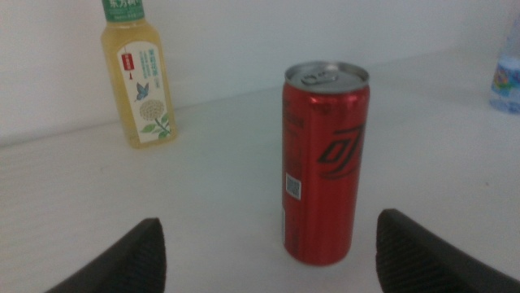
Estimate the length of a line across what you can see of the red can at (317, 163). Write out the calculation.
Real span ≈ 5.3 cm
Opposite edges: (282, 163), (360, 163)
Span in pixels = 360 − 282 = 78 px
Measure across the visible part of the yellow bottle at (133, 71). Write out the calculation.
Real span ≈ 5.9 cm
Opposite edges: (110, 76), (165, 65)
Span in pixels = √((165 − 110)² + (76 − 65)²) = 56 px
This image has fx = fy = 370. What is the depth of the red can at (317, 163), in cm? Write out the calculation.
Distance from the camera = focal length × real span ÷ span in pixels = 370 × 5.3 ÷ 78 = 25.1 cm
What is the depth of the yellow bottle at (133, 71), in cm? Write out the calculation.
Distance from the camera = focal length × real span ÷ span in pixels = 370 × 5.9 ÷ 56 = 39.0 cm
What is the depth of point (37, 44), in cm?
44.9
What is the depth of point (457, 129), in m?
0.495
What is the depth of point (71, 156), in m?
0.474
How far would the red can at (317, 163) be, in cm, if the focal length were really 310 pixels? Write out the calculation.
Distance from the camera = focal length × real span ÷ span in pixels = 310 × 5.3 ÷ 78 = 21.1 cm
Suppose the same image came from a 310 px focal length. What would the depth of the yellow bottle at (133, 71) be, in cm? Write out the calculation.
Distance from the camera = focal length × real span ÷ span in pixels = 310 × 5.9 ÷ 56 = 32.7 cm
